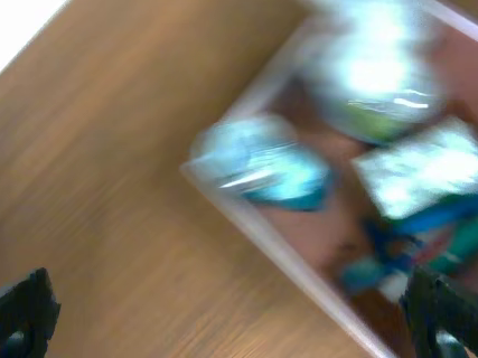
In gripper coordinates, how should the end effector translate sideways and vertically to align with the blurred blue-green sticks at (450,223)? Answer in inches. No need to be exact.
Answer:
6 right and 4 down
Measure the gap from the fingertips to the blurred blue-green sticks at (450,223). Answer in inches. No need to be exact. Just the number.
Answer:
10
